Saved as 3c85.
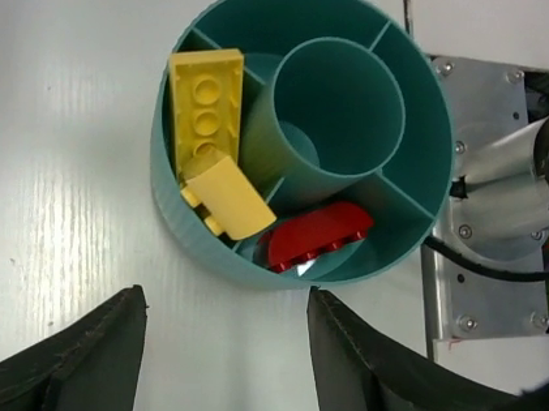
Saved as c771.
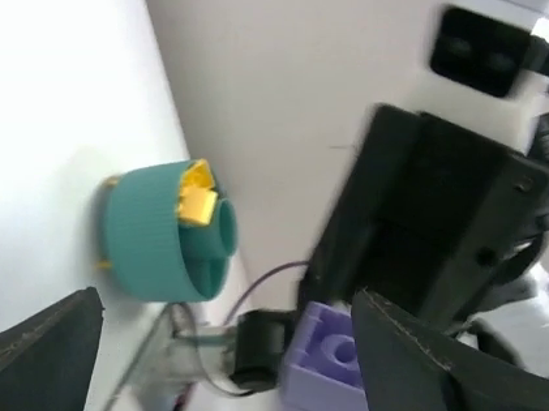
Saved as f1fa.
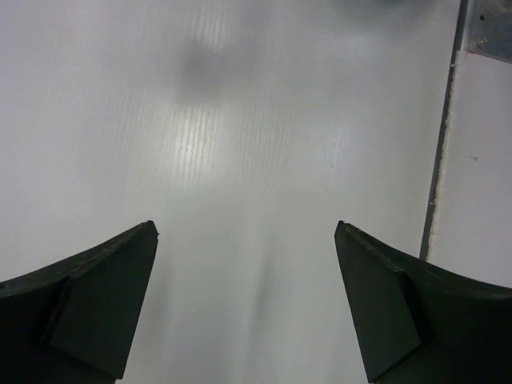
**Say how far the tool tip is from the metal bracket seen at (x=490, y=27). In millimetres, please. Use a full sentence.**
Right now, the metal bracket seen at (x=490, y=27) is 410 mm from the gripper tips.

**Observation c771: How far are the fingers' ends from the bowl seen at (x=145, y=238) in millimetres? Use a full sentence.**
The distance separating the bowl seen at (x=145, y=238) from the fingertips is 343 mm.

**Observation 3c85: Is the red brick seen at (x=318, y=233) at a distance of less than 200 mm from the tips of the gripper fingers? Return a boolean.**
True

